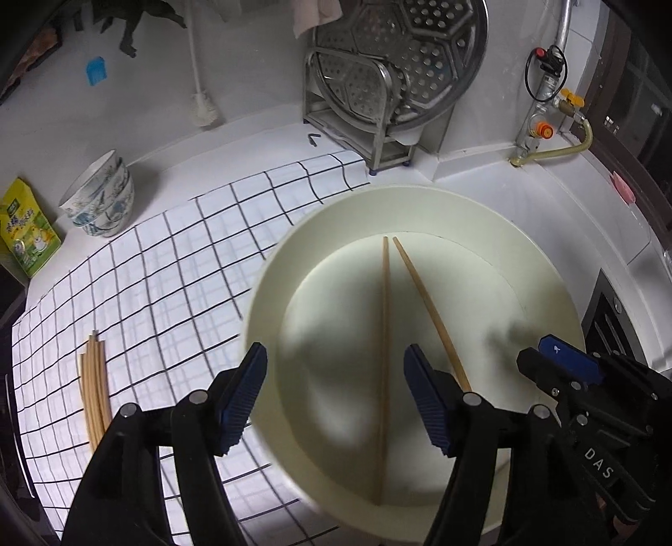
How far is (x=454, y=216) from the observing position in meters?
0.240

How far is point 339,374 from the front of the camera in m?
0.189

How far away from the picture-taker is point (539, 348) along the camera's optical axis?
141 millimetres

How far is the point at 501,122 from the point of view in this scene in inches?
13.42

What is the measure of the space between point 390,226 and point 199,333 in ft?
0.711

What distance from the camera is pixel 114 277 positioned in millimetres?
235

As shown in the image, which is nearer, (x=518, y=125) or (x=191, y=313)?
(x=191, y=313)

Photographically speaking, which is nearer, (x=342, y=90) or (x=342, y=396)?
(x=342, y=396)

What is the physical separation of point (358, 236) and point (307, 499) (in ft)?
0.722

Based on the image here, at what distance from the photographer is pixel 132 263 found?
247mm

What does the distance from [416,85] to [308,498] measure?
38.3 centimetres

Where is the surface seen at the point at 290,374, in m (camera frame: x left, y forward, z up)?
(0.034, 0.186, -0.071)

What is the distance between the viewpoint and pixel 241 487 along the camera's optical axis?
0.152 metres

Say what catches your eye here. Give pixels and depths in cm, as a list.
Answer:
- checked cloth (177, 261): 25.7 cm
- cream plate (525, 269): 21.8 cm

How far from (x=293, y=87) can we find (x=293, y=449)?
20.79 inches

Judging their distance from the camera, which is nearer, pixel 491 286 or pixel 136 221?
pixel 491 286

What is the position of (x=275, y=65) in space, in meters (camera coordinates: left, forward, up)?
(0.104, 0.319, 0.373)

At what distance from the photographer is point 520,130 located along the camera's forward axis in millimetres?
387
